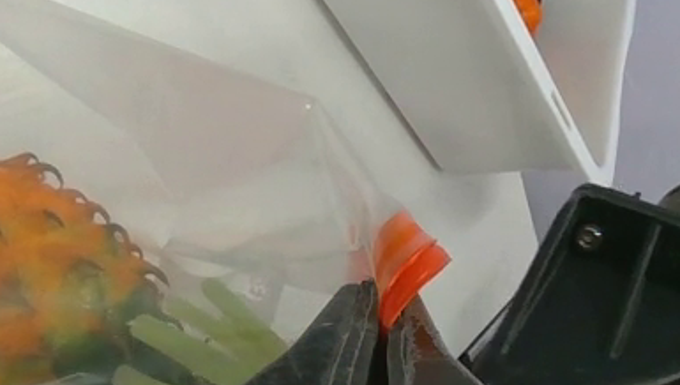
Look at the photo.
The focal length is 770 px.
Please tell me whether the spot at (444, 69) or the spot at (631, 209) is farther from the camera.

The spot at (444, 69)

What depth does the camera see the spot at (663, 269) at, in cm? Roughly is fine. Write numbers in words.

Nineteen centimetres

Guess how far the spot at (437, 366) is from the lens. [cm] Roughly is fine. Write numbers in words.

Ten centimetres

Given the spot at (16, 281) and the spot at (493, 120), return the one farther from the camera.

The spot at (493, 120)

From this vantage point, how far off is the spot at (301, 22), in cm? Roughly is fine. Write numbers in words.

Fifty-five centimetres

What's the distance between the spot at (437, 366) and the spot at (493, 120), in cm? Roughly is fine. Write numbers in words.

Forty-nine centimetres

